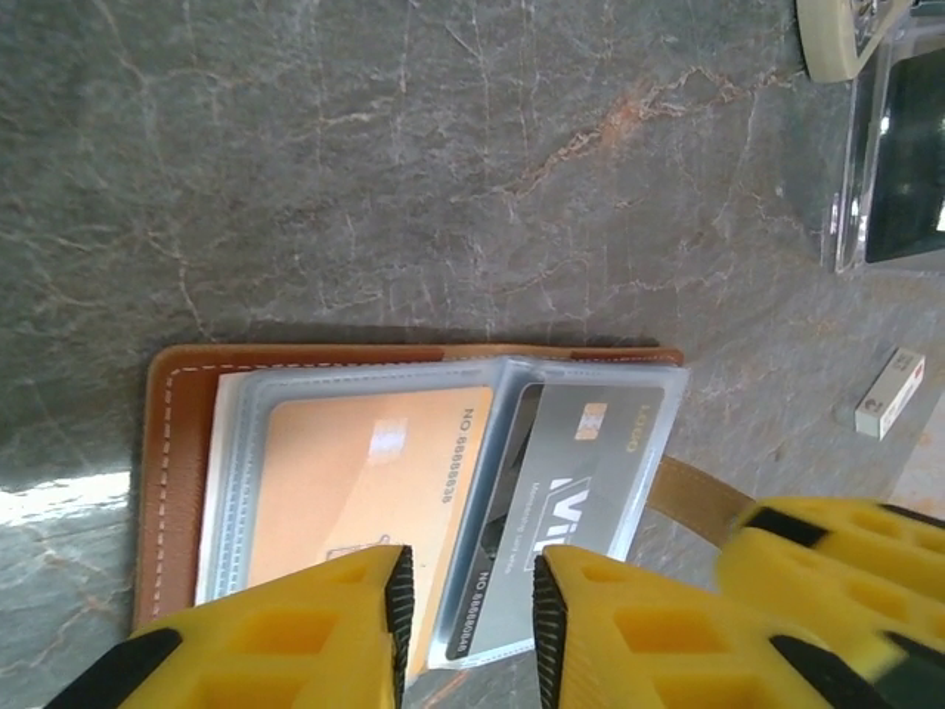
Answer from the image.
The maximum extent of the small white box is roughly 6.1cm.
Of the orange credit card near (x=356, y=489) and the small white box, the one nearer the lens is the orange credit card.
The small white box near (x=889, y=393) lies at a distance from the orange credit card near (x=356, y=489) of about 38.3cm.
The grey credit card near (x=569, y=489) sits 16.4cm from the camera.
